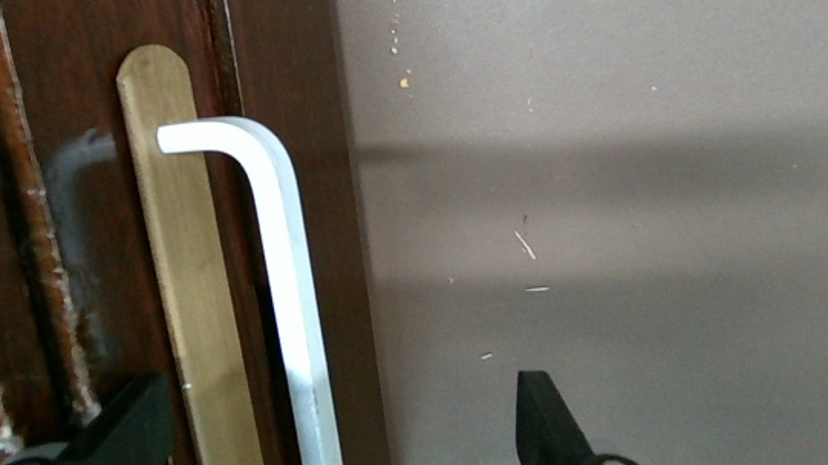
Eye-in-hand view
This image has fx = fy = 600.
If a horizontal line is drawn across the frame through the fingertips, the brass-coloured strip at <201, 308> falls above it.
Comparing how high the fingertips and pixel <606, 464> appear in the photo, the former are higher.
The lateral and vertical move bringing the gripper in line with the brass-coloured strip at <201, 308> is 1.5 in to the left and 0.9 in up.
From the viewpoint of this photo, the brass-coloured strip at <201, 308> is 6.4 in away.
